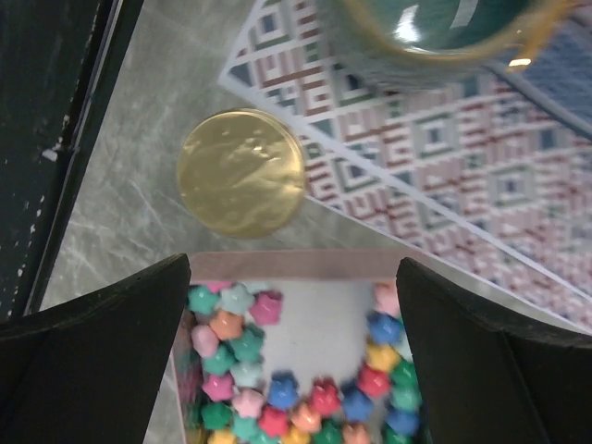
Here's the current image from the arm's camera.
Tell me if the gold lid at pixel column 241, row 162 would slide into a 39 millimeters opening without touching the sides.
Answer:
no
